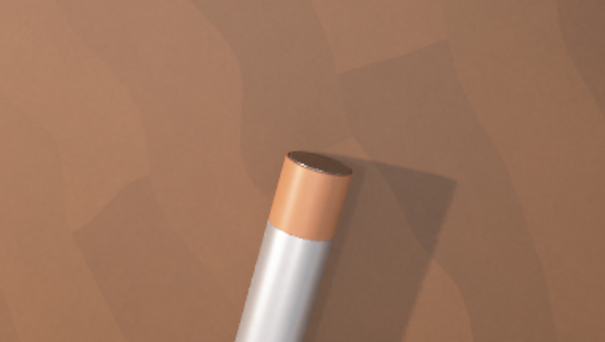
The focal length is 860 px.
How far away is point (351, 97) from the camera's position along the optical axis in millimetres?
181

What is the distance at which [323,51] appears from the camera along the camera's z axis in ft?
0.59

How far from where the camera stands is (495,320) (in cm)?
19.4

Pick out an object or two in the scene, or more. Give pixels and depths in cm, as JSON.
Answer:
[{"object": "battery", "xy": [290, 268], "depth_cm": 17.6}]

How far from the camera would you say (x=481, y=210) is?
0.19 meters

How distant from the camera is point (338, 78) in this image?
0.18 metres
